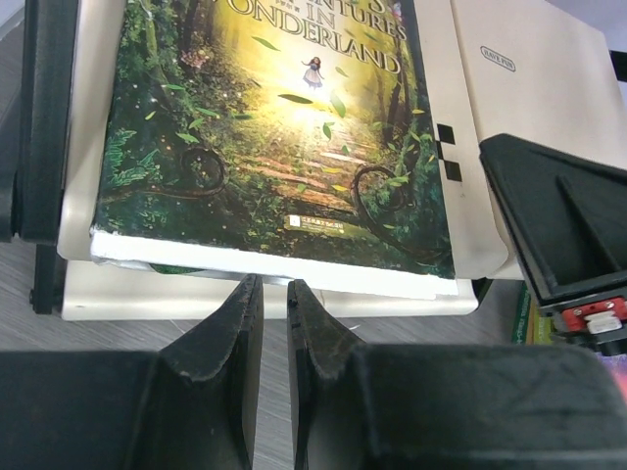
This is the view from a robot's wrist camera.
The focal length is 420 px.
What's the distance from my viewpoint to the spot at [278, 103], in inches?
6.7 inches

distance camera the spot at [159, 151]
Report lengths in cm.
13.7 centimetres

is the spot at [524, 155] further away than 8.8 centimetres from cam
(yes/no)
Yes

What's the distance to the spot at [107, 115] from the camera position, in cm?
14.1 centimetres

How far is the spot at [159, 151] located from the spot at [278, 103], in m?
0.056 metres

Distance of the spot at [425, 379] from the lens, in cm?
3.4 centimetres

